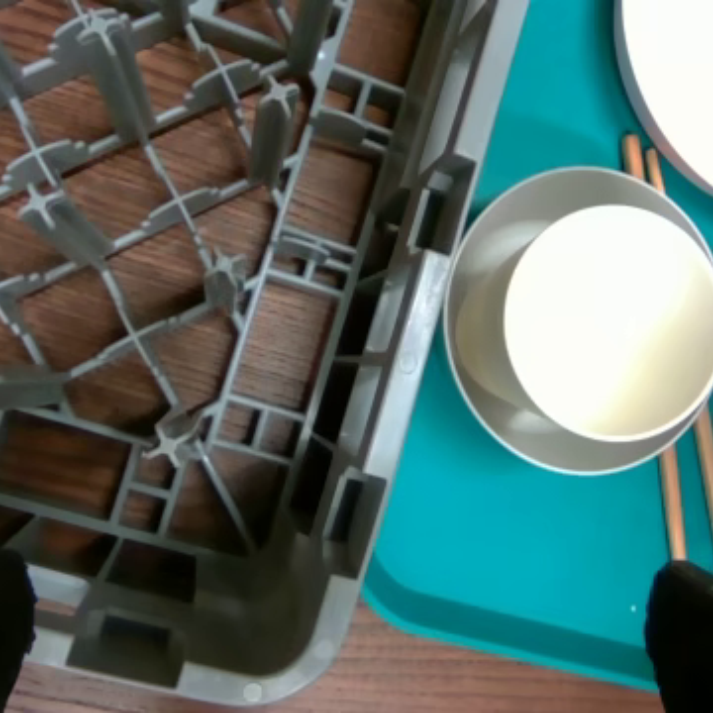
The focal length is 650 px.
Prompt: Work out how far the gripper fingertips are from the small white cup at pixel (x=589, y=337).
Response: 14.4 centimeters

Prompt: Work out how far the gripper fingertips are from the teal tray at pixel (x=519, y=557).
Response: 22.0 centimeters

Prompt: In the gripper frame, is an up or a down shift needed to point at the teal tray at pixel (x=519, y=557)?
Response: down

